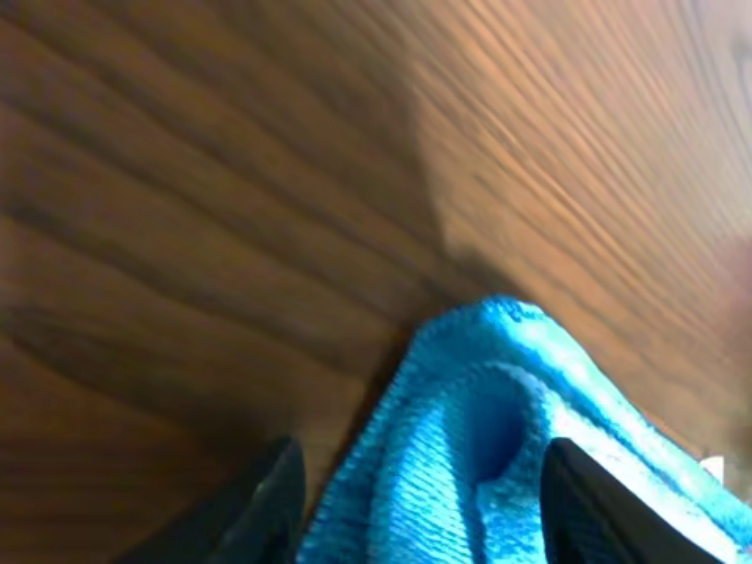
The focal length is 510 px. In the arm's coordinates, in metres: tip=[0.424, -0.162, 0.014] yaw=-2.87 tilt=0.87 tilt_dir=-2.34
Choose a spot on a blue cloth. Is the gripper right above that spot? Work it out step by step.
Blue cloth: pixel (498, 389)
Going straight down, the gripper lands at: (337, 431)
Gap right in the image ≈ 0.028 m
Gap up in the image ≈ 0.009 m
Image right, in the arm's axes = (cos(yaw), sin(yaw)) = (cos(-2.87), sin(-2.87)) = (-0.963, -0.268)
Image up, in the arm's axes = (-sin(yaw), cos(yaw)) = (0.268, -0.963)
Move = gap right × image right + gap up × image up = 0.028 × (-0.963, -0.268) + 0.009 × (0.268, -0.963) = (-0.025, -0.016) m
Goal = tip + move = (0.424, -0.162) + (-0.025, -0.016) = (0.399, -0.178) m
Length of the move = √((-0.025)² + (-0.016)²) = 0.030 m
Lined up (within 0.02 m)? 0.030 ≥ 0.02, so no
